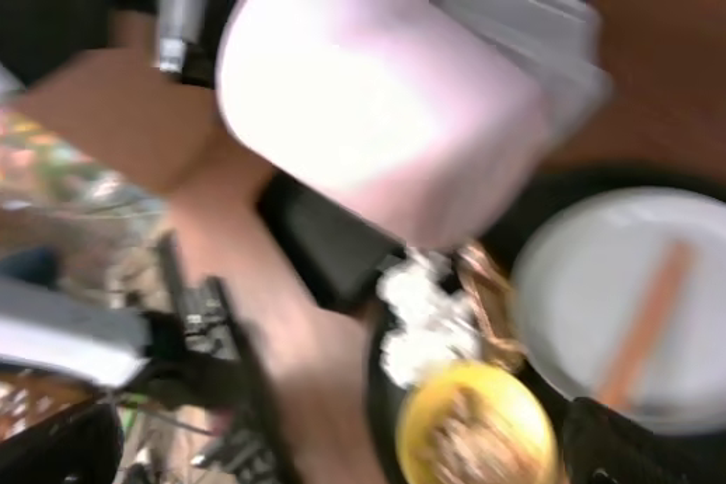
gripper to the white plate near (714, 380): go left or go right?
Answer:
right
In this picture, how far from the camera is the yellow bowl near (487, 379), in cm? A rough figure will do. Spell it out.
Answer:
thirty-seven centimetres
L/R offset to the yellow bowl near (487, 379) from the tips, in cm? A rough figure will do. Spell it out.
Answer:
right: twelve centimetres
